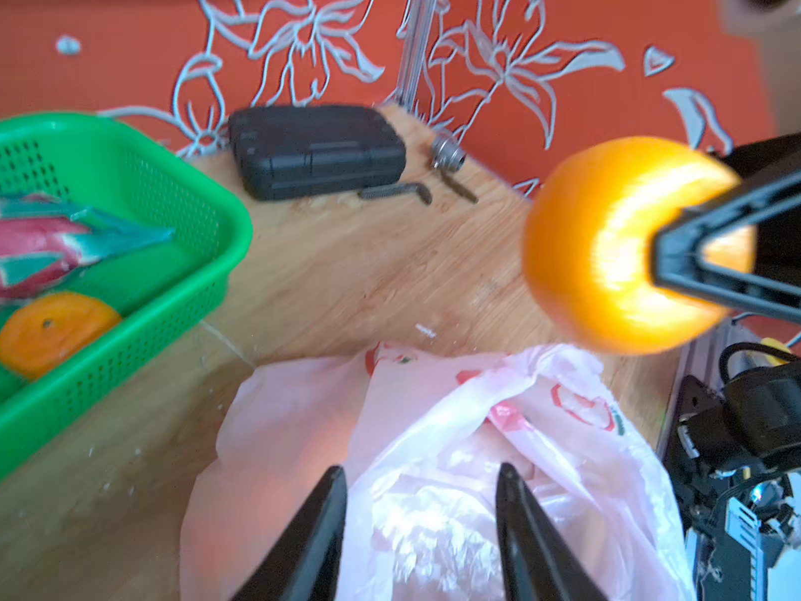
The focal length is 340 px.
**To blur out the part of the pink plastic bag near [593, 474] for privacy, which half of the image can stay sharp, left or right?**
left

**If the robot was trying to centre the pink plastic bag near [593, 474], did its aim overshoot to the left?**
yes

**If you cut the photo in half but wanted to keep the orange near [620, 189], which half would you keep, left or right?**
right

